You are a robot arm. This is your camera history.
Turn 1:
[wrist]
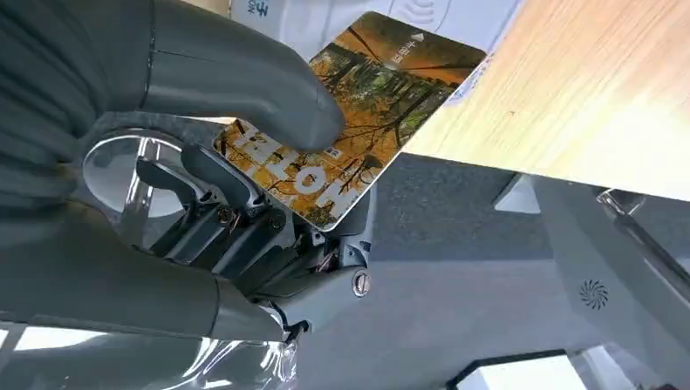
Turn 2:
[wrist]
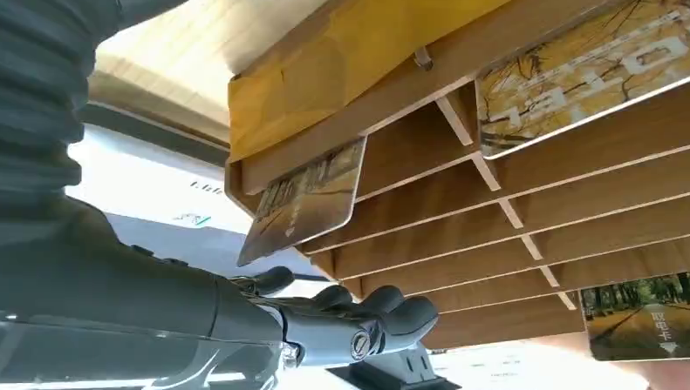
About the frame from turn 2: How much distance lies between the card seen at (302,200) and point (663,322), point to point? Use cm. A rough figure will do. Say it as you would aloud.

fifteen centimetres

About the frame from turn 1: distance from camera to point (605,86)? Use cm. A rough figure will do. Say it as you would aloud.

twenty-six centimetres

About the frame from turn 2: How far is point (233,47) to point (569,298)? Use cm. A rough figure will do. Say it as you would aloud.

twenty-one centimetres

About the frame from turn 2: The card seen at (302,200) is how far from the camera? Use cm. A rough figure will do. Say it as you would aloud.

thirteen centimetres

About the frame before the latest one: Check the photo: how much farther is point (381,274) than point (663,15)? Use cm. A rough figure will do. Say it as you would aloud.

one hundred fifty-four centimetres

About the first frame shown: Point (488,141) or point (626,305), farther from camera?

point (626,305)

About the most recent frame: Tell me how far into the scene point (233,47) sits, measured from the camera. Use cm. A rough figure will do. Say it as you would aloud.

eighteen centimetres

